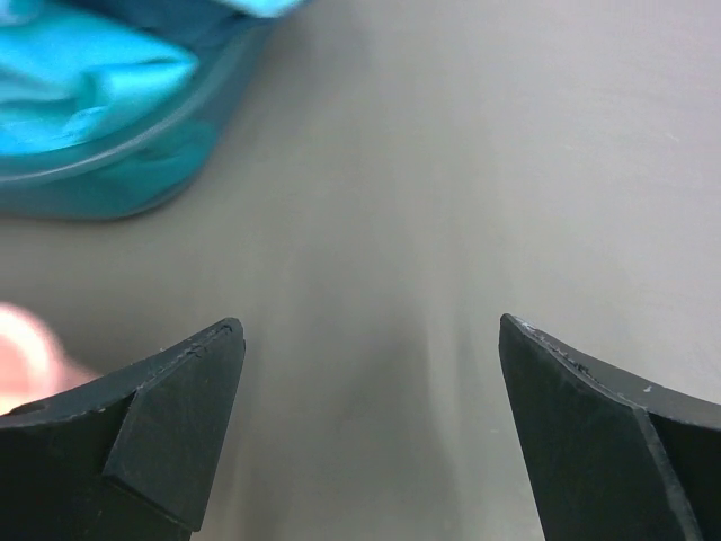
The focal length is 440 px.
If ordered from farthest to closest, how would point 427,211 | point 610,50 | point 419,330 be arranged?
point 610,50, point 427,211, point 419,330

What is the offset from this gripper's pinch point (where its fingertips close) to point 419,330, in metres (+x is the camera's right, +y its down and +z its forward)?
(0.023, 0.008, 0.050)

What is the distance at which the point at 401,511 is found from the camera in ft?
0.55

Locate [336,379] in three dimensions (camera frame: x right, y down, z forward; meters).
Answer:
(-0.013, 0.046, 0.188)

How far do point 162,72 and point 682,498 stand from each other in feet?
0.58

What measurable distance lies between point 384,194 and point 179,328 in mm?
119

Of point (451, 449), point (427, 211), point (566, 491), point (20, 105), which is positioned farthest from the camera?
point (427, 211)

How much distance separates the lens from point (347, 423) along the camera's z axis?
0.18 meters

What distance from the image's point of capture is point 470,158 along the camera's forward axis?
24.2cm

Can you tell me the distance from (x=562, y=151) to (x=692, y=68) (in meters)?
0.12

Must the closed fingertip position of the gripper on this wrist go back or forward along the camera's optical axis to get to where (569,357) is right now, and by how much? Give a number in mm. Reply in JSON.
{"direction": "back", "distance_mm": 46}

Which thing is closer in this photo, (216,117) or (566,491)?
(566,491)

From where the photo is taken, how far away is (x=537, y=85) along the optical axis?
10.57 inches

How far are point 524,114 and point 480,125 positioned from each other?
29 millimetres

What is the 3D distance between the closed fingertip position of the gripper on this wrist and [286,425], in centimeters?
6.3

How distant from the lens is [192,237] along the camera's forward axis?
0.22 meters

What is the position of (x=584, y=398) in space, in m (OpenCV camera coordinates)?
(0.044, 0.026, 0.088)

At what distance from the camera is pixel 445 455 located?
176 millimetres

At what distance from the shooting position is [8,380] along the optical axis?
6.97 inches

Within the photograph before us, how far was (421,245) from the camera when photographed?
21.8 centimetres

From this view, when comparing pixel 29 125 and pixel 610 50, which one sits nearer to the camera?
pixel 29 125

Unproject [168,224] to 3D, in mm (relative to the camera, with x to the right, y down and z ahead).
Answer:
(-99, -23, 219)

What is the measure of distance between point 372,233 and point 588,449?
0.15 metres

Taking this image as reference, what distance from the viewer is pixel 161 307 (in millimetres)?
200

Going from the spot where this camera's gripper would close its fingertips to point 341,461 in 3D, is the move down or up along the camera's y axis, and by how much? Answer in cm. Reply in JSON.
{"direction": "down", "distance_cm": 5.7}

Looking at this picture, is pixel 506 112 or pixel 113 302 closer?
pixel 113 302

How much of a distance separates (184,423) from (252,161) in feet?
0.54
